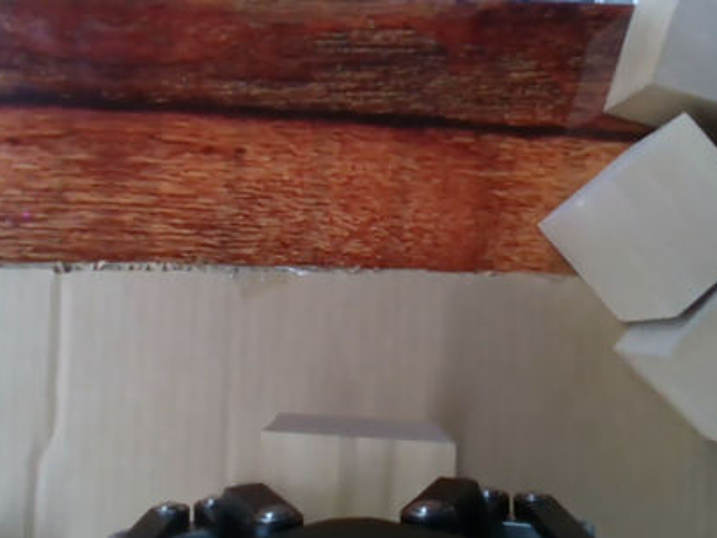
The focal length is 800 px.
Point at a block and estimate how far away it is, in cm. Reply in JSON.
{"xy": [662, 224], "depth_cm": 32.2}
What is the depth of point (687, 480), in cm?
37.4
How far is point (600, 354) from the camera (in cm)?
37.5
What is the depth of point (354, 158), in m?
0.382
